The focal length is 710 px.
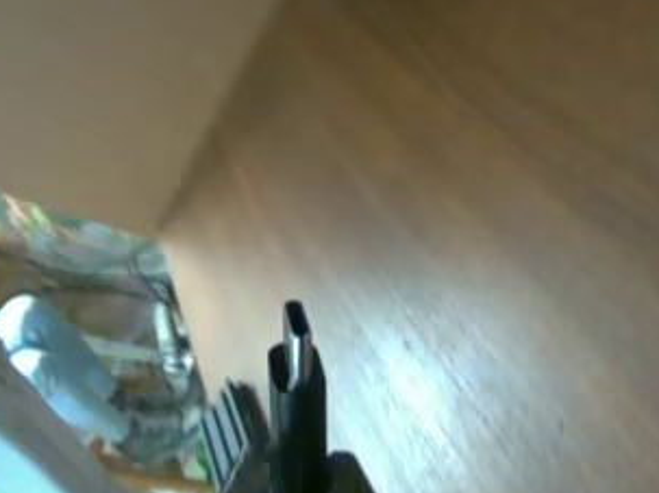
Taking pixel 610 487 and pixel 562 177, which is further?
pixel 562 177

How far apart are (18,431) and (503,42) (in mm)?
399

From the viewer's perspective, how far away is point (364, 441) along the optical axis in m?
0.513

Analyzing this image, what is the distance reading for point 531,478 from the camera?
0.397 metres

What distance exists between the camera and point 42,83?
31.07 inches

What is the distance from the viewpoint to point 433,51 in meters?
0.568

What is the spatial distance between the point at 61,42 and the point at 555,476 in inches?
26.40

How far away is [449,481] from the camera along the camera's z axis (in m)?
0.443

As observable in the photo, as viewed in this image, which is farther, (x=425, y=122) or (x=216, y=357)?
(x=216, y=357)

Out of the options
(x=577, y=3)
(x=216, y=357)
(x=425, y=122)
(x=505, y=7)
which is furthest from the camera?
(x=216, y=357)

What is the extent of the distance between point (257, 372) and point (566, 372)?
0.324 meters

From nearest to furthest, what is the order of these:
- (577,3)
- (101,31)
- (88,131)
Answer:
(577,3) < (101,31) < (88,131)

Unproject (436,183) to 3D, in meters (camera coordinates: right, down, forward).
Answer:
(0.079, -0.047, 0.524)

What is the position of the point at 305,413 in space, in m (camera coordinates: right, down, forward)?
(-0.003, 0.021, 0.088)

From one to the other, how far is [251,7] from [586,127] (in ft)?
1.676

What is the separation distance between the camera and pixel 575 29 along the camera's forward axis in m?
0.454

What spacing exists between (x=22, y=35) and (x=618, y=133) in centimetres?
63.1

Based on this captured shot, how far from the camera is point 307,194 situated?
665 millimetres

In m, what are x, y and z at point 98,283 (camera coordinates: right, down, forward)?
(-0.889, 0.142, 2.710)

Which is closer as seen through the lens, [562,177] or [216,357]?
[562,177]

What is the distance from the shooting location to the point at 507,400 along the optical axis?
422 mm

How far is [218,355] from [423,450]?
30.9 cm

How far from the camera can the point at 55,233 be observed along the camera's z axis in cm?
263.9
